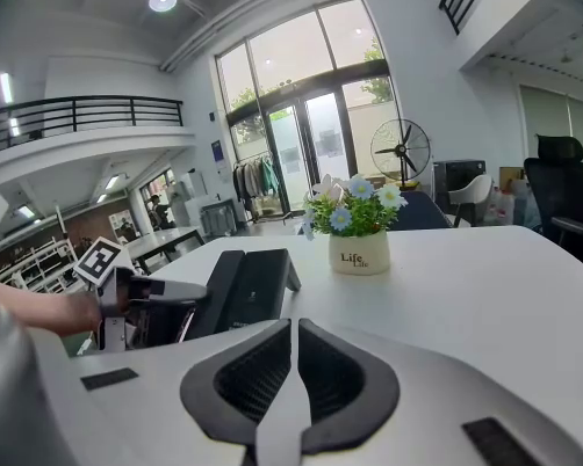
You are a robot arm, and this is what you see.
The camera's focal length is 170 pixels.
the spot at (195, 232) z distance from camera (feet) ... 5
the spot at (323, 114) compared to the spot at (436, 226), nearer ... spot at (436, 226)
the spot at (401, 272) or the spot at (254, 124) farther away ... spot at (254, 124)
